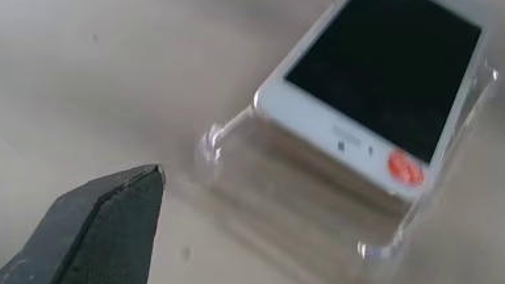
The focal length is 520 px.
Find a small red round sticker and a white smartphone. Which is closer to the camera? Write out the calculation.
Small red round sticker: pixel (405, 170), depth ~ 15.1 cm
White smartphone: pixel (372, 84), depth ~ 17.1 cm
Comparison: 15.1 < 17.1
Closer: small red round sticker
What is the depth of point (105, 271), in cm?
7.2
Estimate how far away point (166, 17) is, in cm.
18.1
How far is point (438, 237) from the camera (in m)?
0.141
